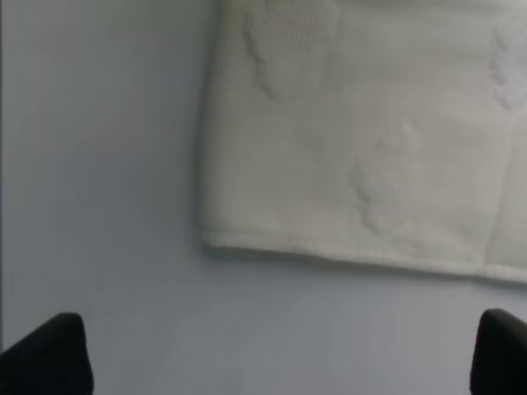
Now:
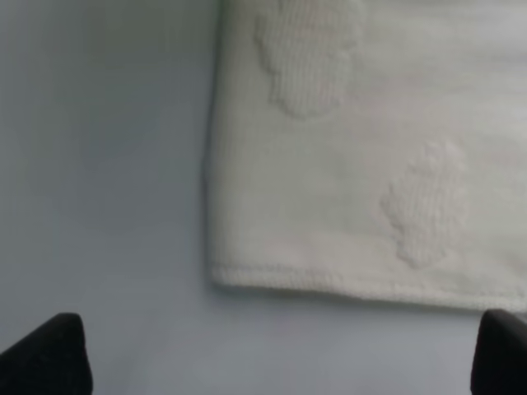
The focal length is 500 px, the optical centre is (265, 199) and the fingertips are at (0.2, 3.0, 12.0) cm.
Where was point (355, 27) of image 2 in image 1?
[328, 24]
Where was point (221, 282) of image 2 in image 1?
[210, 244]
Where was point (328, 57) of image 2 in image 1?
[306, 49]
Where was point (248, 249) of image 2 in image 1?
[233, 215]
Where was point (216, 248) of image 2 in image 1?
[206, 214]
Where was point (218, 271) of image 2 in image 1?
[207, 233]
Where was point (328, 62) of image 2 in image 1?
[305, 53]
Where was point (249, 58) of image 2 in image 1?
[239, 47]
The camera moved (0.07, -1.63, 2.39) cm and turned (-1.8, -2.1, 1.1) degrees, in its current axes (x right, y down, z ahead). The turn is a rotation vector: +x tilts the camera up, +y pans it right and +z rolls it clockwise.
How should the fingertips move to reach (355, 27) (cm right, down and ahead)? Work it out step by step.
Same point in image 1: (328, 24)
Lens distortion: small
With the camera's turn undone = (328, 24) rotated by (1.8, 2.1, -1.1) degrees = (344, 4)
Parallax in y = 4 - 27 = -23 px
Pixels from centre = 4 - 199 = -195 px
Depth = (focal length * move down - pixels from centre * move ahead) / parallax = (500 * (-1.63) - (-195) * 2.39) / (-23) = (-815 - (-466.05)) / (-23) = -348.95 / (-23) = 15.2 cm
Right of the camera = (x - centre x) * depth / focal length = (355 - 265) * 15.2 / 500 = 2.7 cm
Down from the camera = (y - centre y) * depth / focal length = (27 - 199) * 15.2 / 500 = -5.2 cm
From the fingertips = (right, down, depth) - fingertips = (2.7, -5.2, 15.2) - (0.2, 3.0, 12.0) = (2.5, -8.2, 3.2) cm
Between the fingers? no
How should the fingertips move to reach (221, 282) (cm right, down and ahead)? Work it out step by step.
Same point in image 1: (210, 244)
Lens distortion: small
With the camera's turn undone = (210, 244) rotated by (1.8, 2.1, -1.1) degrees = (229, 229)
Parallax in y = 229 - 282 = -53 px
Pixels from centre = 229 - 199 = 30 px
Depth = (focal length * move down - pixels from centre * move ahead) / parallax = (500 * (-1.63) - 30 * 2.39) / (-53) = (-815 - 71.7) / (-53) = -886.7 / (-53) = 16.7 cm
Right of the camera = (x - centre x) * depth / focal length = (221 - 265) * 16.7 / 500 = -1.5 cm
Down from the camera = (y - centre y) * depth / focal length = (282 - 199) * 16.7 / 500 = 2.8 cm
From the fingertips = (right, down, depth) - fingertips = (-1.5, 2.8, 16.7) - (0.2, 3.0, 12.0) = (-1.7, -0.2, 4.7) cm
Between the fingers? no
